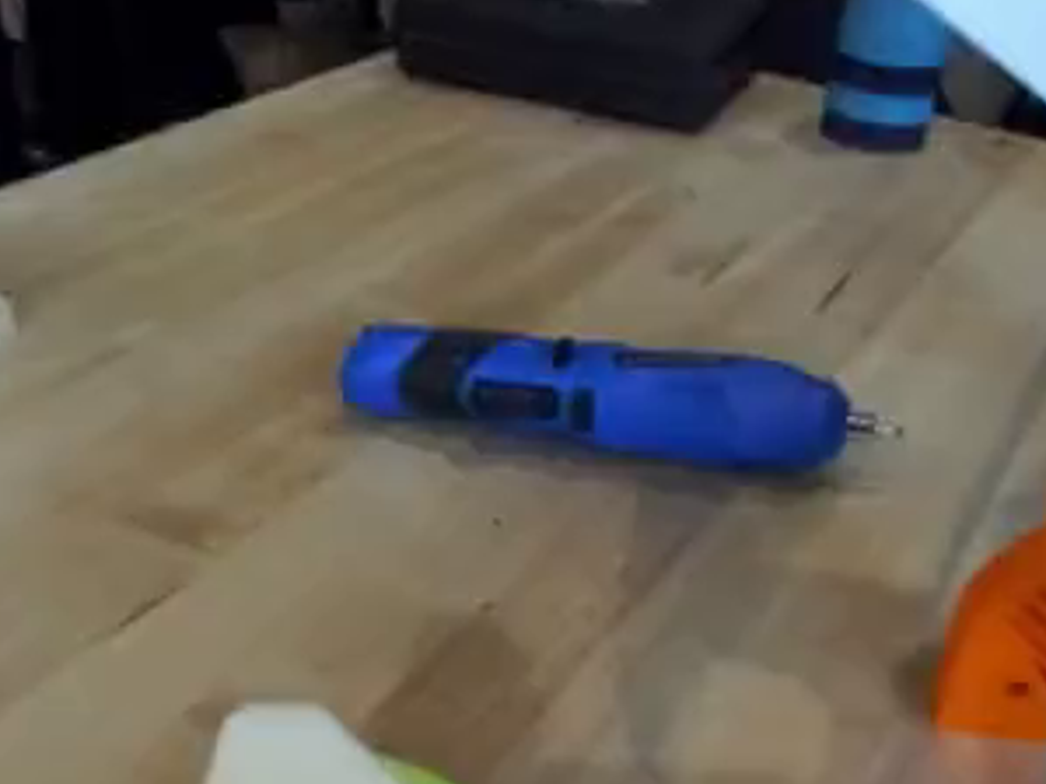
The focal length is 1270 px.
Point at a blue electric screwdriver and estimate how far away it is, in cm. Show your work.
Position in the image: (603, 397)
Opposite edges: (340, 376), (886, 427)
Size in pixels = √((886 − 340)² + (427 − 376)²) = 548 px
Actual size ≈ 23.4 cm
Depth = focal length × actual size / size in pixels = 1270 × 23.4 / 548 = 54.2 cm
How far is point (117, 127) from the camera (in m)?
2.354
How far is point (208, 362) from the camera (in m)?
0.563
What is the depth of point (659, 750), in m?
0.394
